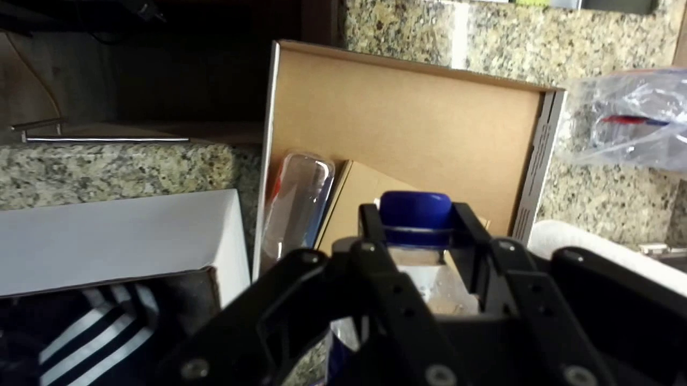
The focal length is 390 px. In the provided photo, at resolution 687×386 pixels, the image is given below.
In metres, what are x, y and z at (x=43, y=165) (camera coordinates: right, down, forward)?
(-0.354, -0.033, 0.460)

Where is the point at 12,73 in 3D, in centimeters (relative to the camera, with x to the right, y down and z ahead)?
(-97.2, -34.9, 114.6)

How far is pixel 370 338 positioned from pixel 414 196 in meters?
0.078

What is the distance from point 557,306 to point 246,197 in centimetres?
46.0

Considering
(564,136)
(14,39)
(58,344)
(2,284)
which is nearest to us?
(2,284)

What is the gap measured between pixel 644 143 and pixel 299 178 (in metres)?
0.466

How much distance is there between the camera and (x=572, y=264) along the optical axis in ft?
0.387

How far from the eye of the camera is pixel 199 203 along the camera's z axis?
1.460 feet

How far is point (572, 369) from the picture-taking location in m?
0.072

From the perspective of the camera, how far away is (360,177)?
20.10 inches

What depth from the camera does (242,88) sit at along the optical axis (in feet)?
4.066

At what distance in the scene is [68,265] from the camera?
11.53 inches

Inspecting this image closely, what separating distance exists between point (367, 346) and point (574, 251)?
0.254 ft

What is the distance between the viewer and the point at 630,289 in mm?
106

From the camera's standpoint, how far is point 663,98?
45.9 centimetres

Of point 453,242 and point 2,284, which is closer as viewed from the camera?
point 453,242

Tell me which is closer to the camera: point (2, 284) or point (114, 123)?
point (2, 284)

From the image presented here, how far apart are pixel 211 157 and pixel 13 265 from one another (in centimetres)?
23.7

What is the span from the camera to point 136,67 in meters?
1.177

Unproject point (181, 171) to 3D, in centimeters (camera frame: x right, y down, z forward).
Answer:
(-20.7, -2.8, 49.2)

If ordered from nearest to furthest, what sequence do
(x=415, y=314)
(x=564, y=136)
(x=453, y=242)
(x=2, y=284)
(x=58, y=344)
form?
(x=415, y=314) < (x=453, y=242) < (x=2, y=284) < (x=58, y=344) < (x=564, y=136)

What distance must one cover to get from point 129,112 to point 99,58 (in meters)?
0.171
